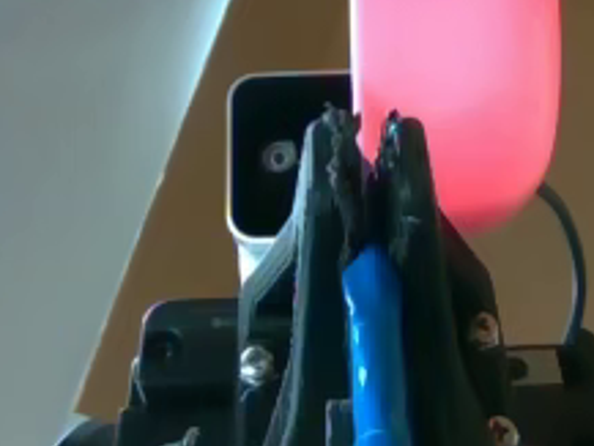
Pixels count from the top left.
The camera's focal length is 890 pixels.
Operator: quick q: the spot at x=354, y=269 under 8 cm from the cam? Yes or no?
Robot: no
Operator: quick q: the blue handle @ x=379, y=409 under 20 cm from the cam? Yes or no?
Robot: yes
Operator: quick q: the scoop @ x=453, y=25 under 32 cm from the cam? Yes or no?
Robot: yes
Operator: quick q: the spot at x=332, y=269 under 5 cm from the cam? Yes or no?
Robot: no
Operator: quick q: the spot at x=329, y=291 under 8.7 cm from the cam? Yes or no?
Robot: no
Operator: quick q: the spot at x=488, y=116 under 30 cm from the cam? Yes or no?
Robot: yes
